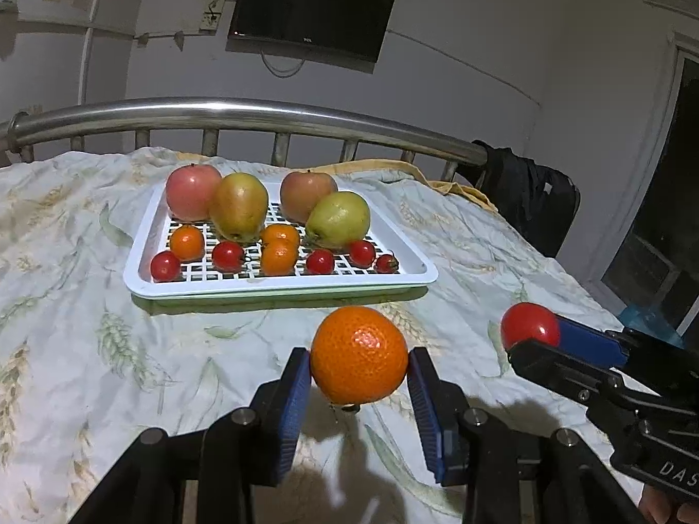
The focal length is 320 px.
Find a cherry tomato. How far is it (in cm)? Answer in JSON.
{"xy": [523, 320], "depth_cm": 13.7}
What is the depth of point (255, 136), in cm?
143.7
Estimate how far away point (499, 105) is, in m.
1.82
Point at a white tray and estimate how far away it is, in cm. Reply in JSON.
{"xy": [138, 265], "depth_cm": 22.7}
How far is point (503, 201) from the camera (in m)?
0.79
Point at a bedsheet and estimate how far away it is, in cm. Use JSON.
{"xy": [104, 350], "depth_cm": 18.0}
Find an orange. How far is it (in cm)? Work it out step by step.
Location: (358, 350)
Opposite edges: (310, 355), (407, 355)
Size in the image = 407 - 310 = 97 px
True size ≈ 3.6 cm
Distance = focal length · true size / size in the image = 320 · 3.6 / 97 = 11.9 cm
